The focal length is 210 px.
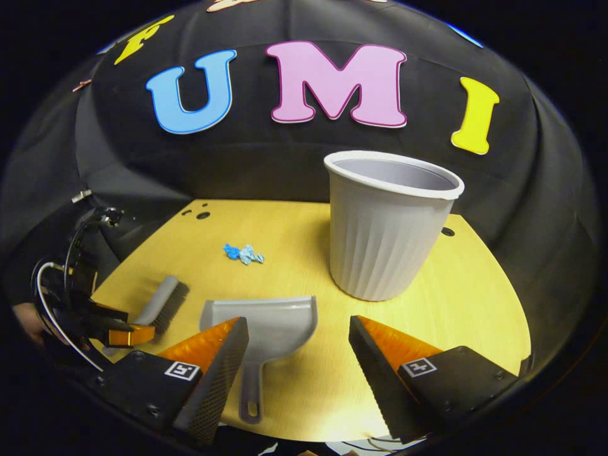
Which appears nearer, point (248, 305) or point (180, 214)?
point (248, 305)

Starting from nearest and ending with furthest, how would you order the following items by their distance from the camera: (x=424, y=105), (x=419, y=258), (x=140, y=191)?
(x=419, y=258)
(x=424, y=105)
(x=140, y=191)

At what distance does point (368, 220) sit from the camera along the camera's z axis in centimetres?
24.9

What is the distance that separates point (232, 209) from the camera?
70.1cm

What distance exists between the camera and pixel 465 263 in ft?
1.325

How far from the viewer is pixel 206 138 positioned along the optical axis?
0.517 m

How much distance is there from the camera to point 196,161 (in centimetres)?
58.2

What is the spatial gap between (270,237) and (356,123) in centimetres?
42.0

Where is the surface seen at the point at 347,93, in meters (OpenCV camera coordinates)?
(0.114, -0.383, 0.393)

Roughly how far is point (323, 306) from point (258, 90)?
0.599m

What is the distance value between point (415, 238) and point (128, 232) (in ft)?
3.192

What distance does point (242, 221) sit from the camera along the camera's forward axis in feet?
2.032

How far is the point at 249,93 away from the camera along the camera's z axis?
413 millimetres

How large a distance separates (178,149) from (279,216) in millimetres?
441

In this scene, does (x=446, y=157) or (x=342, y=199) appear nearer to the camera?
(x=342, y=199)

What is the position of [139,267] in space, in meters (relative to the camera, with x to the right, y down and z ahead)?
(-0.462, 0.124, 0.418)

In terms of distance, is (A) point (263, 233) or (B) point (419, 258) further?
(A) point (263, 233)

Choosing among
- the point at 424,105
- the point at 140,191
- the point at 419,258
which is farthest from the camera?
the point at 140,191

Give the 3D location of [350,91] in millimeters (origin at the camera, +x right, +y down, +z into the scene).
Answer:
(122, -388, 388)

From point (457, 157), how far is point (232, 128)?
68.7 cm

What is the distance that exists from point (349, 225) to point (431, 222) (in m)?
0.116

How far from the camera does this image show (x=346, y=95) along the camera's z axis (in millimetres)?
399

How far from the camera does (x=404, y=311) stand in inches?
12.46
